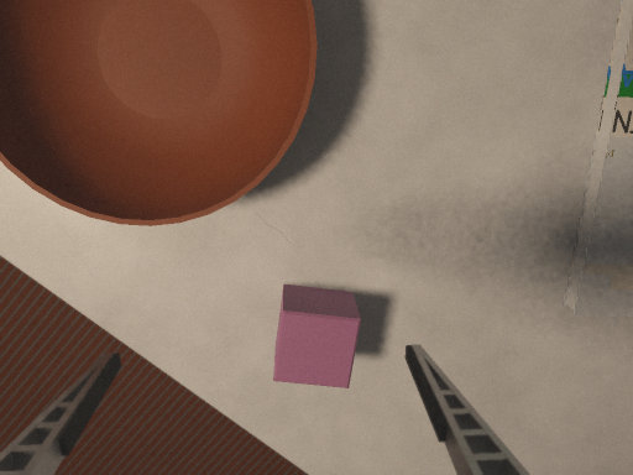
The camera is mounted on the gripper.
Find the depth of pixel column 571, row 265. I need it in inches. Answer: About 13.0in.
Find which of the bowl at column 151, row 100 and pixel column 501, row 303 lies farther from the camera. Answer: Pixel column 501, row 303.
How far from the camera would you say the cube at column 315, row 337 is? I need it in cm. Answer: About 28.6cm.
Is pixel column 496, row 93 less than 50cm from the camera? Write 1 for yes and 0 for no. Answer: 1
